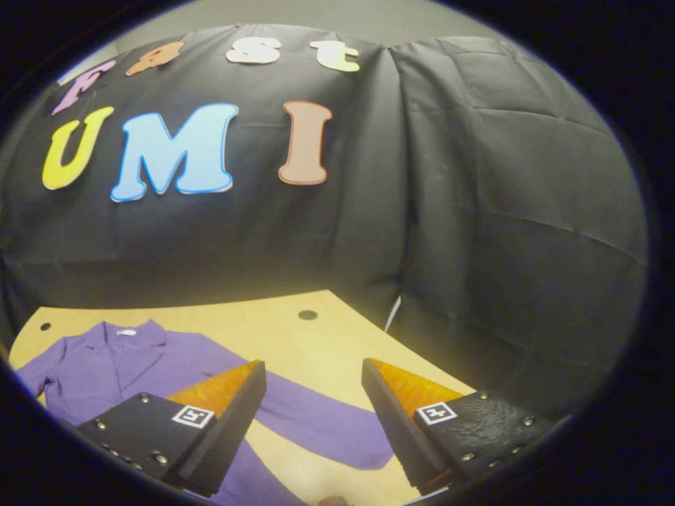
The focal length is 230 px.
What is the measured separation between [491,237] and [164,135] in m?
0.917

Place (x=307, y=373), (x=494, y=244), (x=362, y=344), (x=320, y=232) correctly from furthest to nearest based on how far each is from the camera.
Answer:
(x=320, y=232) → (x=494, y=244) → (x=362, y=344) → (x=307, y=373)

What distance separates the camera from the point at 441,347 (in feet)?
2.050

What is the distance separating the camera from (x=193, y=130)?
415 millimetres

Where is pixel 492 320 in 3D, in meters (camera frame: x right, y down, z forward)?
(0.434, 0.202, 0.491)

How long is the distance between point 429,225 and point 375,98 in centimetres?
55.8

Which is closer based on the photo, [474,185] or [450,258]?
[474,185]

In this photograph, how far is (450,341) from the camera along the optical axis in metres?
0.598

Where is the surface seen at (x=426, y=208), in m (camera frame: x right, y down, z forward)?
(0.281, -0.158, 0.658)

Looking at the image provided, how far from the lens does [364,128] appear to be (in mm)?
659

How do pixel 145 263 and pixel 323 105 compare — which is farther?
pixel 323 105

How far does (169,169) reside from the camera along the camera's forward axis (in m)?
0.416

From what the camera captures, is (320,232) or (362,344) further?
(320,232)

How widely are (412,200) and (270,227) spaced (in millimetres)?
463

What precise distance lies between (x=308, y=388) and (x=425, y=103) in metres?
0.932

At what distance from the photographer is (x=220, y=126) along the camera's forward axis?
44.6 centimetres

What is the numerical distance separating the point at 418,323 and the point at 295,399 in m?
0.560

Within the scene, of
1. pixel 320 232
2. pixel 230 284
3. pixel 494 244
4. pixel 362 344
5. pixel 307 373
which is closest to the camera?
pixel 307 373

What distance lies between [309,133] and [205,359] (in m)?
0.695

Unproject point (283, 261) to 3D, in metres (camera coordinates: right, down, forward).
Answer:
(-0.155, 0.026, 0.640)

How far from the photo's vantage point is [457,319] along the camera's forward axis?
0.588 metres

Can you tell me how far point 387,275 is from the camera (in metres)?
0.762

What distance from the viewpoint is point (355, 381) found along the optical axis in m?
0.312
